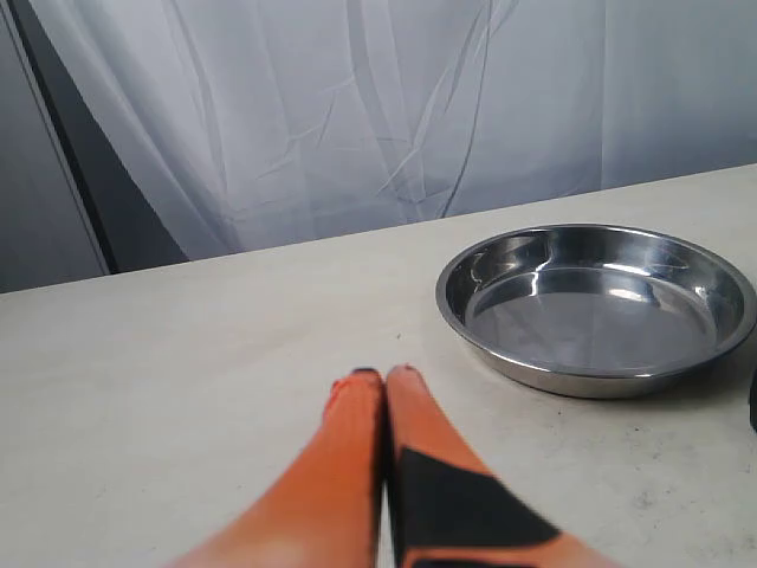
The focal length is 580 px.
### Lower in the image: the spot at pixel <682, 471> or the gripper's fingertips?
The spot at pixel <682, 471>.

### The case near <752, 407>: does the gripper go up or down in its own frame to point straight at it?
Down.

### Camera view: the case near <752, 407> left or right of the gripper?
Right.

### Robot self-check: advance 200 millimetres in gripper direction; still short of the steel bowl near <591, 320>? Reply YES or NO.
YES.

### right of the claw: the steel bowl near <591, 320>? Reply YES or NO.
YES.

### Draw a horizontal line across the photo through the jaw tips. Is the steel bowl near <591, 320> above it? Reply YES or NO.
YES.

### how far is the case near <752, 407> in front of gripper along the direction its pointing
218 millimetres.

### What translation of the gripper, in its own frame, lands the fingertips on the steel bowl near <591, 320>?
183 millimetres to the right, 154 millimetres down, 349 millimetres forward.

